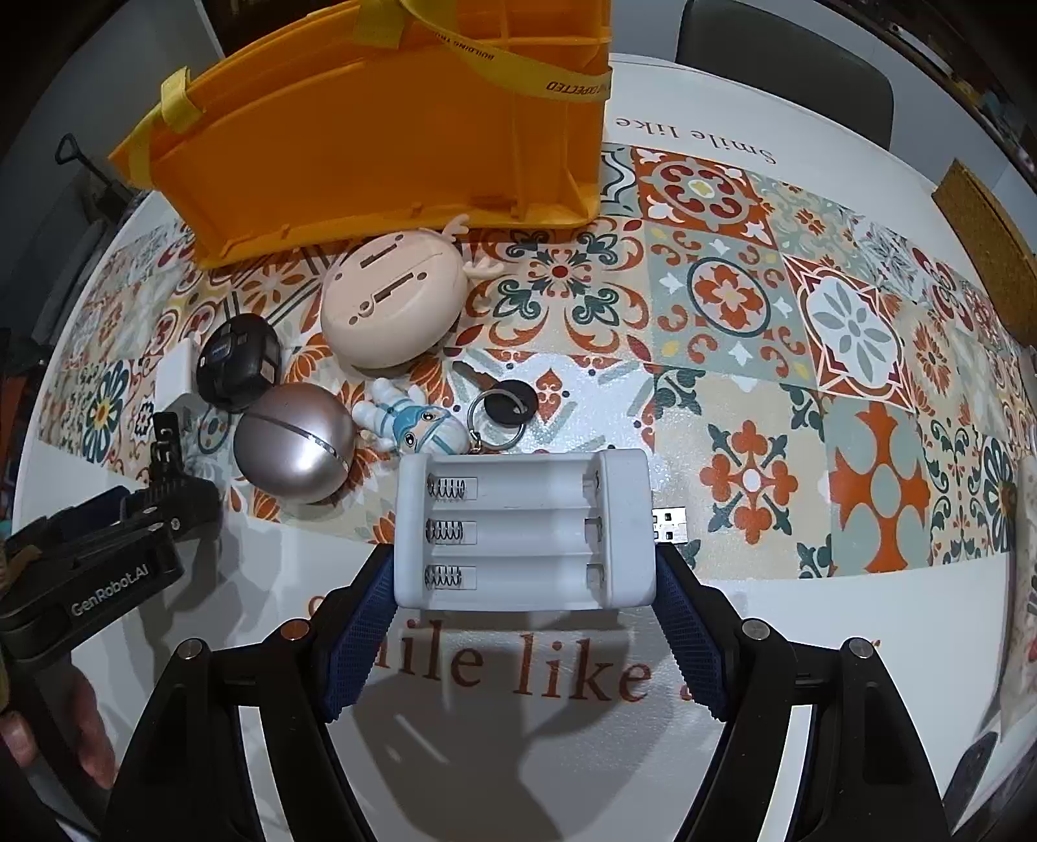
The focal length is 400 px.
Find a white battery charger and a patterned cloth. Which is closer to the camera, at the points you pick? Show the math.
White battery charger: at (516, 530), depth ~ 11.4 cm
Patterned cloth: at (815, 387), depth ~ 16.4 cm
Compare the depths: 11.4 < 16.4
Closer to the camera: white battery charger
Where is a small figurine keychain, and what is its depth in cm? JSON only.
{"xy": [405, 422], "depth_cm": 14.0}
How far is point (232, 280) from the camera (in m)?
0.21
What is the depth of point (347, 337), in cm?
14.9
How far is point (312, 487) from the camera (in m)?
0.14
